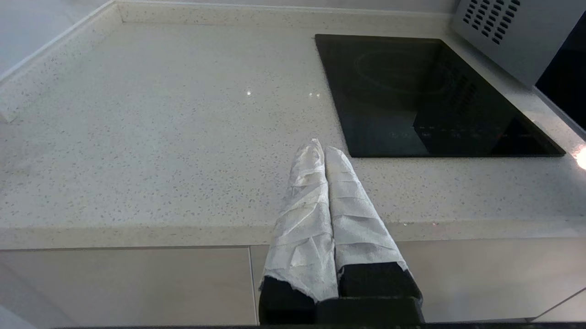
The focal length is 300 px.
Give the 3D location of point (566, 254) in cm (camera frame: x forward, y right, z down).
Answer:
(38.6, 35.9, 11.5)

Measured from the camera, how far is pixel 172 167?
359 mm

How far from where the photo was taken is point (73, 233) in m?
0.30

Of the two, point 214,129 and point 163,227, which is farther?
point 214,129

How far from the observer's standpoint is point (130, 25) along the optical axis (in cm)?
68.1

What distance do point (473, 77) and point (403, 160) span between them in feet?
1.05

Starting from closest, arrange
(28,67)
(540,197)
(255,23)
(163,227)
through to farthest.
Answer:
(163,227) < (540,197) < (28,67) < (255,23)

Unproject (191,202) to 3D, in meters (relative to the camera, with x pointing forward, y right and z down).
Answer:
(0.323, -0.111, 0.038)

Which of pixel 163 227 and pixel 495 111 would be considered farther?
pixel 495 111

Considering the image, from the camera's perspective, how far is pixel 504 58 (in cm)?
56.8

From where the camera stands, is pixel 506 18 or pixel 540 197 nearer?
pixel 540 197

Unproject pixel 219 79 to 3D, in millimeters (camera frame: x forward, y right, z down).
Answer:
(522, -128, -154)

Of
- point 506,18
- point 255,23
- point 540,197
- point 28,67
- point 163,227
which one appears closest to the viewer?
point 163,227

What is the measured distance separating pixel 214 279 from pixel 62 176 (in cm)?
21.3

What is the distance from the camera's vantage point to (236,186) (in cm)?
34.3

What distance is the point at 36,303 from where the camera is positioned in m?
0.37

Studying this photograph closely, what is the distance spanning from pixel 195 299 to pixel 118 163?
7.85 inches

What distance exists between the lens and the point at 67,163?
357 mm

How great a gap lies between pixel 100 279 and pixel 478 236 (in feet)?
1.46

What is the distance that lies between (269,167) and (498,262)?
0.33 meters

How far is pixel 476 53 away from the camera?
0.67 m

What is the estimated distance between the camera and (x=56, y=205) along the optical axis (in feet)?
1.02

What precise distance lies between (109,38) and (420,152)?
0.66m
